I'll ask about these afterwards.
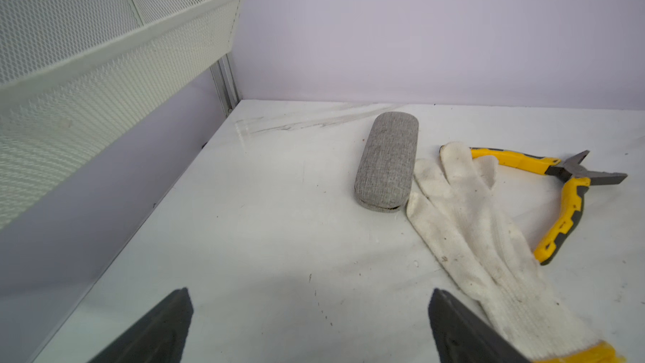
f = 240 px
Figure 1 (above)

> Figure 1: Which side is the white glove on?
right
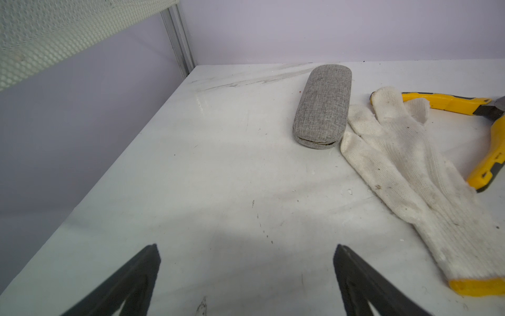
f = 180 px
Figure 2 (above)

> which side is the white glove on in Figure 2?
right
